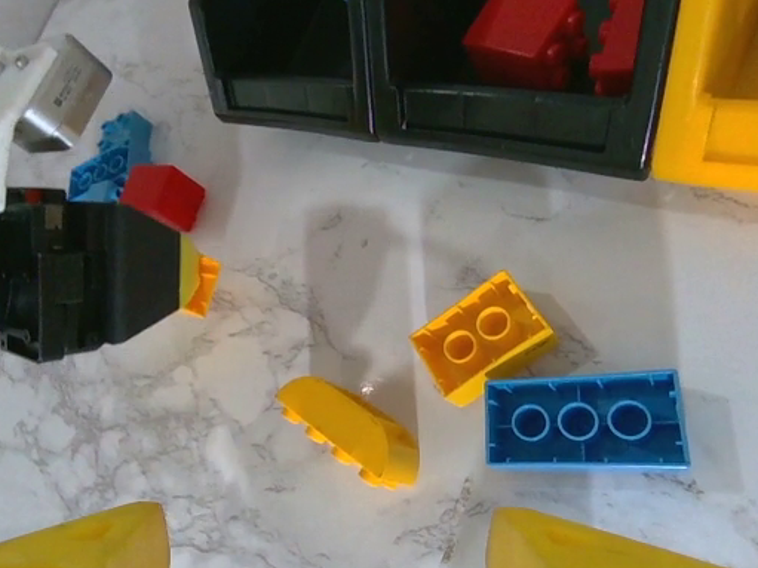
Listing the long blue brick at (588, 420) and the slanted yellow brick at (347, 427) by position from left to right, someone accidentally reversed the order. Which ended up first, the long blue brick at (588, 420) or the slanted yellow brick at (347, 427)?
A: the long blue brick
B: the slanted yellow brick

A: the long blue brick

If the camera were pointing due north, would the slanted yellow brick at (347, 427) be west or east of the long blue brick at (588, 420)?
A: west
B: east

A: west

